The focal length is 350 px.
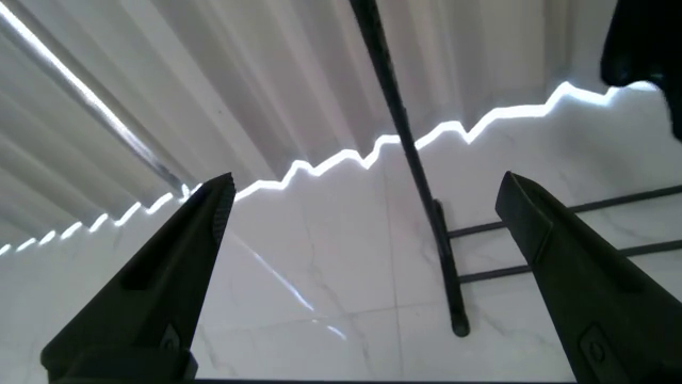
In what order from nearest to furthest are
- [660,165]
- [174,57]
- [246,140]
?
[660,165]
[174,57]
[246,140]

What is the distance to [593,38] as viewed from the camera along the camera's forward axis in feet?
3.29

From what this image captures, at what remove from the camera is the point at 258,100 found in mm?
1195

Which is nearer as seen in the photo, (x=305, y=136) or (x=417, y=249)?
(x=417, y=249)

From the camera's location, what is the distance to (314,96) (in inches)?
46.68

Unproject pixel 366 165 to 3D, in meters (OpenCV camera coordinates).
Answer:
(0.103, -0.100, 1.273)

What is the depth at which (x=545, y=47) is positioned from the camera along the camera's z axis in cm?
102.9

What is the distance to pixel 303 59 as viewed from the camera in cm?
107.8

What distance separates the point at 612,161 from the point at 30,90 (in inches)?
71.90

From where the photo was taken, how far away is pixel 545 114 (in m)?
1.11

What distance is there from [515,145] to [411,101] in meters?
0.36

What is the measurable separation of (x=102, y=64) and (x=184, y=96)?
25.4 cm

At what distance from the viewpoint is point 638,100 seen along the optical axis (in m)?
1.03

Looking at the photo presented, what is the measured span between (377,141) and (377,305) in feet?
2.10

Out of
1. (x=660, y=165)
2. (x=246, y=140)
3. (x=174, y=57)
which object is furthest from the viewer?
(x=246, y=140)

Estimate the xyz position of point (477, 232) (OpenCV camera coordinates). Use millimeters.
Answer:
(386, 107, 951)

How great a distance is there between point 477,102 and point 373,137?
381mm

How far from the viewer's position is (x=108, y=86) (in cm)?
114.1

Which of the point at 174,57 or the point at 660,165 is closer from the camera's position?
the point at 660,165

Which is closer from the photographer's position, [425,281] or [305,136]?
[425,281]

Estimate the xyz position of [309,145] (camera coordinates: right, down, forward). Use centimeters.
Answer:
(-10.8, -18.2, 132.4)

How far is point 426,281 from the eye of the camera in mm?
916

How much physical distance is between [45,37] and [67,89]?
173 mm
